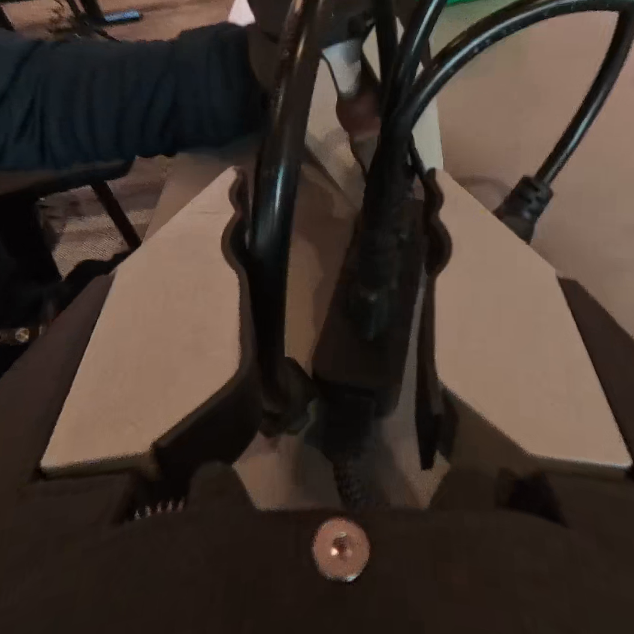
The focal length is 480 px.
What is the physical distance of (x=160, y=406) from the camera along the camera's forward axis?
7.3 centimetres

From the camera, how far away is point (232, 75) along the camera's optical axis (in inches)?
13.43

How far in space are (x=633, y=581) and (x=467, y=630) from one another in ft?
0.059

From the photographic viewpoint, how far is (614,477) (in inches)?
2.54

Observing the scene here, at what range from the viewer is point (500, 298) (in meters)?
0.087

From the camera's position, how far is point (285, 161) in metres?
0.101

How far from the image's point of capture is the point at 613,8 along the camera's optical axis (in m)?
0.121

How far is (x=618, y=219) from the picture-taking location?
25.6 centimetres

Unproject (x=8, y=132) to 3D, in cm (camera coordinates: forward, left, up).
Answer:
(39.6, 26.1, 16.2)

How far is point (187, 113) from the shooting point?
36.5 cm

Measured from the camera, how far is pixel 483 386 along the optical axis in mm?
74

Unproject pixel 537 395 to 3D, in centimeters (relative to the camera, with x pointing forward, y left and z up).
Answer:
(7.3, -3.2, -1.0)

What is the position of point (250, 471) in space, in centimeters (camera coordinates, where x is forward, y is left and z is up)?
(22.1, 2.7, -5.9)
